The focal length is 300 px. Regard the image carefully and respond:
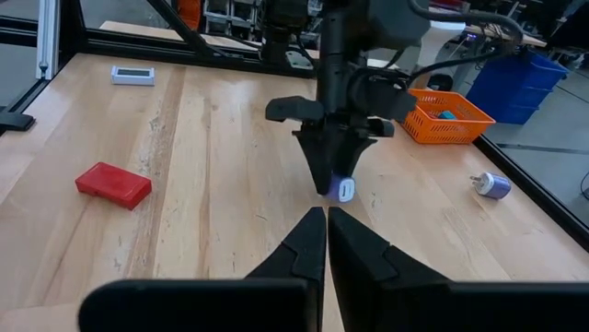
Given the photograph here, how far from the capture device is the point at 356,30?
285 millimetres

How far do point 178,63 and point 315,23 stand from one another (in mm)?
271

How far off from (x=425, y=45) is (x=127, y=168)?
57.6 cm

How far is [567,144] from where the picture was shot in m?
2.758

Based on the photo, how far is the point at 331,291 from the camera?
0.907 feet

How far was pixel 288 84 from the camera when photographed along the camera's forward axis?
1.974 ft

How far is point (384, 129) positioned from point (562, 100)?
4770 mm

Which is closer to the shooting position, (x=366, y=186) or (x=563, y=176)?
(x=366, y=186)

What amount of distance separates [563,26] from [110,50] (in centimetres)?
585.2

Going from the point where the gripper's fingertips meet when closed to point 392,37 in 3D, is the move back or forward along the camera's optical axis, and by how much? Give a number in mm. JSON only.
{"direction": "forward", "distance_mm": 156}

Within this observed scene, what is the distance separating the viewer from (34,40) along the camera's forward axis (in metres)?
0.503

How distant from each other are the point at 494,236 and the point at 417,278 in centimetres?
40.6

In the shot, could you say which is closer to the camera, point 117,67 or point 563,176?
point 117,67

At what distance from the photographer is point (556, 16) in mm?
4186

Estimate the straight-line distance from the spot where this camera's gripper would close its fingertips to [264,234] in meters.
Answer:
0.212

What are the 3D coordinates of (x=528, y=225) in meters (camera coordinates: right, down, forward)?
(0.326, 0.082, 0.415)

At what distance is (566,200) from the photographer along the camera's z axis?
2017 mm

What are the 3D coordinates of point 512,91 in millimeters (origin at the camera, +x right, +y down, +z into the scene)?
(1928, -674, 2638)

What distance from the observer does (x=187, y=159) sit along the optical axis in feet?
1.222

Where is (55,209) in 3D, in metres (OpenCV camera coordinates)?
(-0.229, 0.040, 0.280)

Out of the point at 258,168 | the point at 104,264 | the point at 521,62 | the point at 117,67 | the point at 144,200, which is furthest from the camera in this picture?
the point at 521,62

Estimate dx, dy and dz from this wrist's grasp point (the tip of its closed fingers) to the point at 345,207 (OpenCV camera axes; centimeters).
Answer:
(5.0, 3.0, 25.9)

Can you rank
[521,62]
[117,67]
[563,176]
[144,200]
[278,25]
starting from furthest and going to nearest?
[521,62] > [563,176] > [278,25] > [117,67] > [144,200]

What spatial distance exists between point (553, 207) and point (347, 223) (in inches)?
20.04

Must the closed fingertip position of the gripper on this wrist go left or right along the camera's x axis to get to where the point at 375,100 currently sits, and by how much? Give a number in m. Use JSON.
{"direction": "right", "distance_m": 0.070}

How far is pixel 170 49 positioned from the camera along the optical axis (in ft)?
1.862

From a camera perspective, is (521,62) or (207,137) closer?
(207,137)
